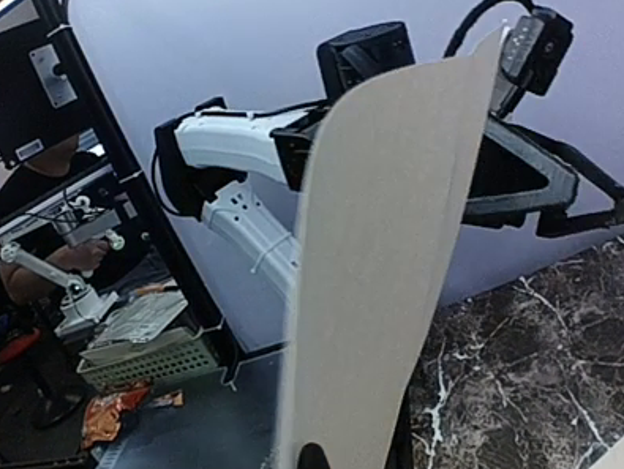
Input: camera-to-spot at (30, 363) minus camera-to-spot at (7, 49)? Use a full sentence.
Output: From the camera, the spot at (30, 363) is more distant than the spot at (7, 49) by 198.5 cm.
Input: Which one is less deep in the scene, the spot at (226, 349) or the spot at (112, 37)? Use a full sentence.
Output: Of the spot at (226, 349) and the spot at (112, 37), the lower depth value goes to the spot at (112, 37).
Input: How do the spot at (244, 468) and the spot at (3, 49) compare, which is closer to the camera? Use a full sentence.
Output: In the depth comparison of the spot at (244, 468) and the spot at (3, 49), the closer one is the spot at (244, 468).
Input: How much distance separates the camera from the spot at (128, 340)? Use a full sentence.
Output: The camera sees the spot at (128, 340) at a depth of 86.6 cm.
Input: how far between the spot at (112, 37) and the spot at (244, 468)
Use a full sentence.
Output: The actual distance between the spot at (112, 37) and the spot at (244, 468) is close to 62.5 cm.
Input: The spot at (3, 49) from the spot at (7, 49), distance? Use a full sentence.
Output: A string stretched from the spot at (3, 49) to the spot at (7, 49) would measure 0.6 cm.
